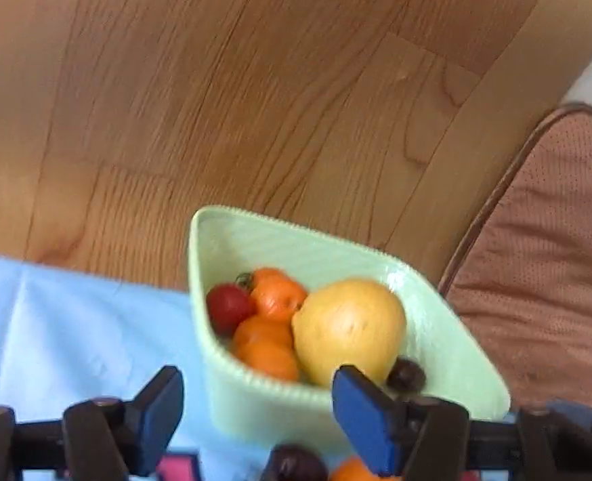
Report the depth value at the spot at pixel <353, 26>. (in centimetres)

~28.8 cm

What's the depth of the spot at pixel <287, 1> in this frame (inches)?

~10.6 in

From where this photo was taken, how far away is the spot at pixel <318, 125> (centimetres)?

~33.2 cm

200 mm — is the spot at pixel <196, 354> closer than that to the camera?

No

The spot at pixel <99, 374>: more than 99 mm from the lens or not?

Yes

